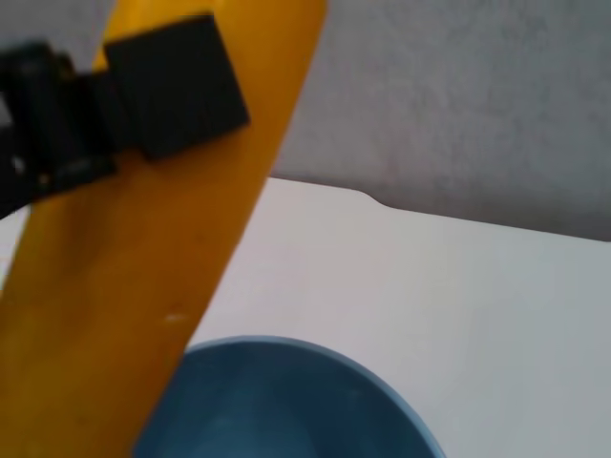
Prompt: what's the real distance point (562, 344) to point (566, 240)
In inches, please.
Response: Estimated: 4.9 in.

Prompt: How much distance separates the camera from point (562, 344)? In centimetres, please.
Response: That's 39.5 cm.

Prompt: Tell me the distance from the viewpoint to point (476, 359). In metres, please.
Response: That's 0.394 m.

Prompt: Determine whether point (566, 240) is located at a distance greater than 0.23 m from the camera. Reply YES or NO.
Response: YES.

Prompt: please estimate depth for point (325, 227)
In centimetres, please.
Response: It's roughly 56.1 cm from the lens.

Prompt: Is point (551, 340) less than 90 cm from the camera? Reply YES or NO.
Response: YES.

